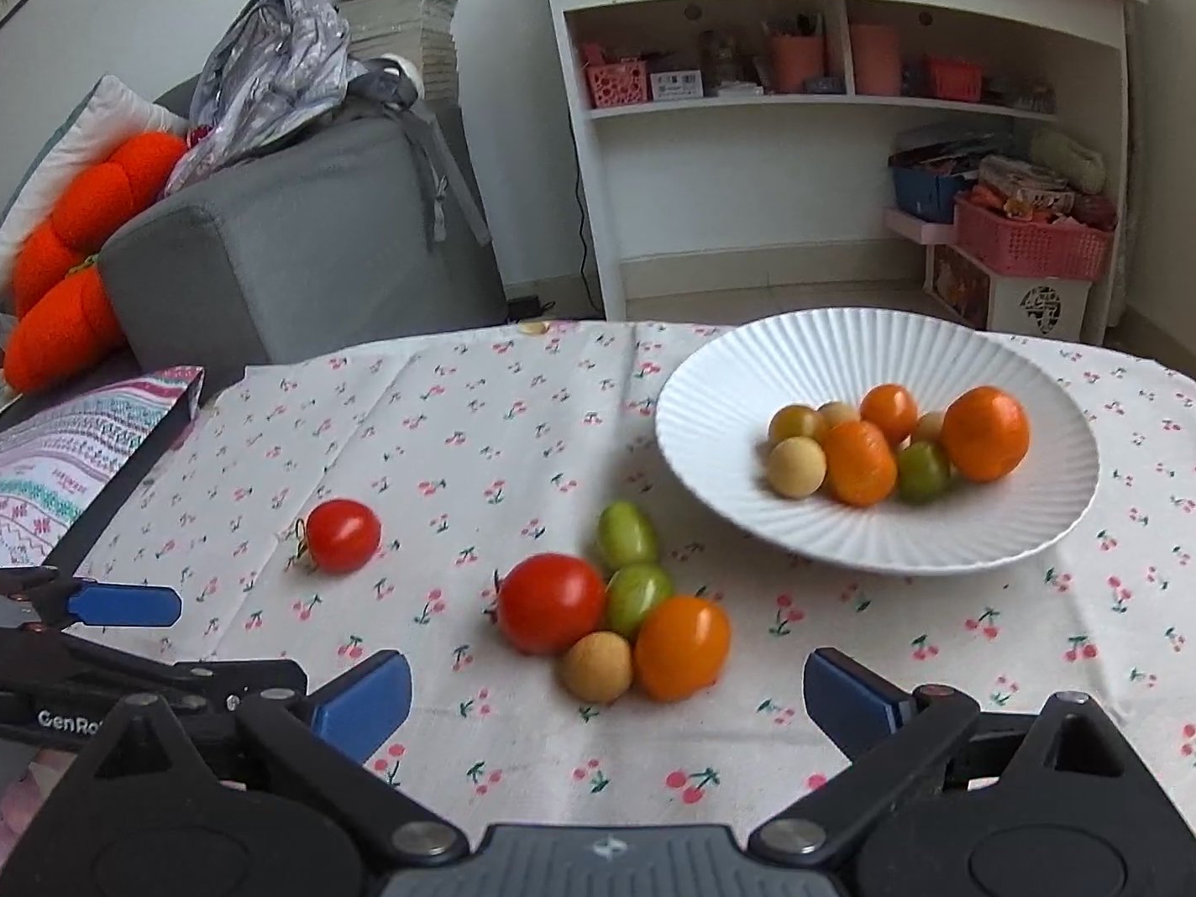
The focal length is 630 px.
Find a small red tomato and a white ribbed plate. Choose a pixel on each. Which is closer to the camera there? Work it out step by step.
Small red tomato: pixel (549, 600), depth ~ 22.1 cm
White ribbed plate: pixel (717, 403), depth ~ 30.5 cm
Comparison: 22.1 < 30.5
Closer to the camera: small red tomato
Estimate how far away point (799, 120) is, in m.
1.083
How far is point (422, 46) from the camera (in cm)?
79.1
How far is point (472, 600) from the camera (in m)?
0.267
